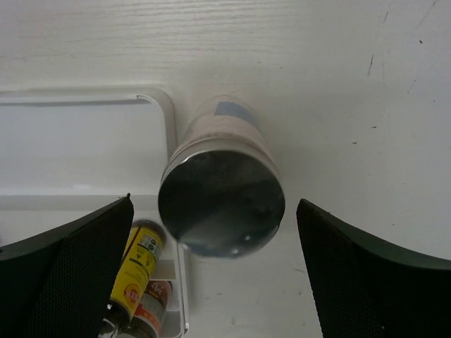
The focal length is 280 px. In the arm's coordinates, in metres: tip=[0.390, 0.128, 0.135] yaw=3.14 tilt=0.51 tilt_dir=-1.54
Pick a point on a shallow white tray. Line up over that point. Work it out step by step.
Shallow white tray: at (79, 149)
Where the gripper would land: (214, 203)
Error right in the image ≈ -0.136 m
Error up in the image ≈ -0.006 m (measured parallel to the ground, though from here the point appears above the landing spot)
Image right, in the arm's axes = (cos(yaw), sin(yaw)) = (cos(3.14), sin(3.14)) = (-1.000, 0.002)
Image up, in the arm's axes = (-sin(yaw), cos(yaw)) = (-0.002, -1.000)
Move = error right * image right + error up * image up = -0.136 * (-1.000, 0.002) + (-0.006) * (-0.002, -1.000) = (0.136, 0.006) m
New position = tip + move = (0.390, 0.128) + (0.136, 0.006) = (0.526, 0.134) m
Distance to move = sqrt(0.136^2 + 0.006^2) = 0.136 m
Lined up already (within 0.02 m)? 0.136 >= 0.02, so no
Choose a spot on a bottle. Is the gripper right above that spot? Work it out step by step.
Bottle: at (146, 241)
Where the gripper would land: (214, 203)
Error right in the image ≈ -0.072 m
Error up in the image ≈ -0.088 m
Image right, in the arm's axes = (cos(yaw), sin(yaw)) = (cos(3.14), sin(3.14)) = (-1.000, 0.002)
Image up, in the arm's axes = (-sin(yaw), cos(yaw)) = (-0.002, -1.000)
Move = error right * image right + error up * image up = -0.072 * (-1.000, 0.002) + (-0.088) * (-0.002, -1.000) = (0.072, 0.088) m
New position = tip + move = (0.390, 0.128) + (0.072, 0.088) = (0.462, 0.216) m
Distance to move = sqrt(0.072^2 + 0.088^2) = 0.114 m
Lined up (within 0.02 m)? 0.114 >= 0.02, so no
